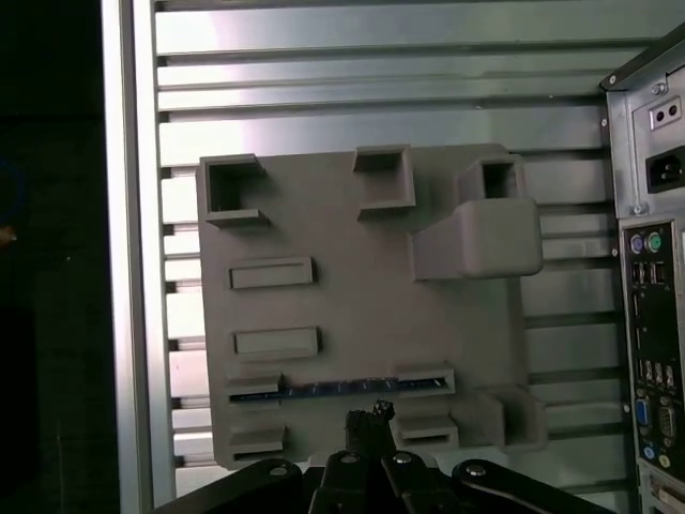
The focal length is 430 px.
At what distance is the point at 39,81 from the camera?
107.2 centimetres

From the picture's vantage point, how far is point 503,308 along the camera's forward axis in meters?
0.293

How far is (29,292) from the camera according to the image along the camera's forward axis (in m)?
1.074

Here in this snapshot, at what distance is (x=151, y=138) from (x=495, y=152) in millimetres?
240

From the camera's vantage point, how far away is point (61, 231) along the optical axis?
3.527ft

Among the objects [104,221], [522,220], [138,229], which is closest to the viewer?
[522,220]

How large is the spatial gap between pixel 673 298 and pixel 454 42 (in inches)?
8.72

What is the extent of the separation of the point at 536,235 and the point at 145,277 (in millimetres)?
249

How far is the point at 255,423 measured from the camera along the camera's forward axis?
0.283 m

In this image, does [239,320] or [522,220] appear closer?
[522,220]

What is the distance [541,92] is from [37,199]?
47.45 inches

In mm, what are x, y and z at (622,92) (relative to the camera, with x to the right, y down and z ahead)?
(199, -120, 296)

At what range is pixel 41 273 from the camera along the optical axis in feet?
3.526

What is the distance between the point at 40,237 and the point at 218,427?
1.067 meters

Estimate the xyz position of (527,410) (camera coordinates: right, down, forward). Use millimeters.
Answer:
(116, 92, 262)

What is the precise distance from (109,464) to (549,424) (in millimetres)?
1120

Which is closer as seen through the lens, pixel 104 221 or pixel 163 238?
pixel 163 238

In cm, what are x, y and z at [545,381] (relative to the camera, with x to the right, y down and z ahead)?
(14.5, 8.5, 30.0)

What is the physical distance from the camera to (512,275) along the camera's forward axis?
155mm

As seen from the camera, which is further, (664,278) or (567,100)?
(567,100)

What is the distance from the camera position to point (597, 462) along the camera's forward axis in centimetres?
29.7

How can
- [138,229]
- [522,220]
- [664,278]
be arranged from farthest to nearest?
[138,229] → [664,278] → [522,220]

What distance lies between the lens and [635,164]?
0.958 ft
